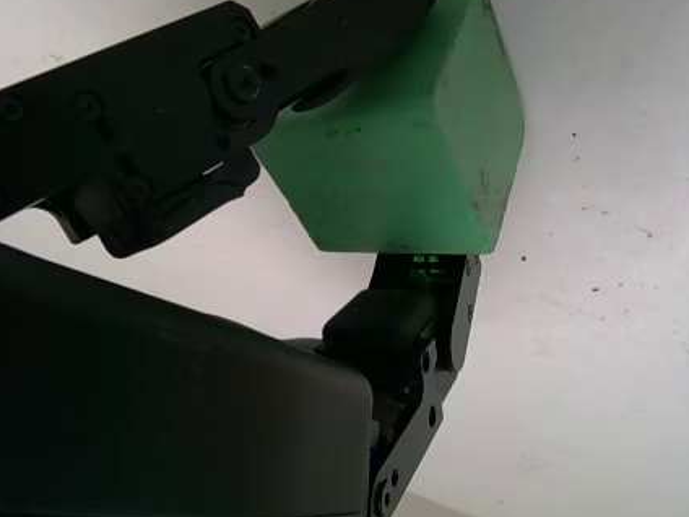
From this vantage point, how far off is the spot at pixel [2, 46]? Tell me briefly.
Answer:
Roughly 23.5cm.
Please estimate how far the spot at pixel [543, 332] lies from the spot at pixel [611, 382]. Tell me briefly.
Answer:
Approximately 5.1cm.
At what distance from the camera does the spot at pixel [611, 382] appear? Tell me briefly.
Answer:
31.3cm or so.
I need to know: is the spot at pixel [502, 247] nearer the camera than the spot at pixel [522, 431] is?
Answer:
yes
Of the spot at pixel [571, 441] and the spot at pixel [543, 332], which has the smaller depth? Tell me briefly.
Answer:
The spot at pixel [543, 332] is closest.
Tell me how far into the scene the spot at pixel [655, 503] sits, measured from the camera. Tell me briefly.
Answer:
Roughly 44.7cm.
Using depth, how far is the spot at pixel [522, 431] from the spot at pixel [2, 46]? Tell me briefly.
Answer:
35.4cm or so.
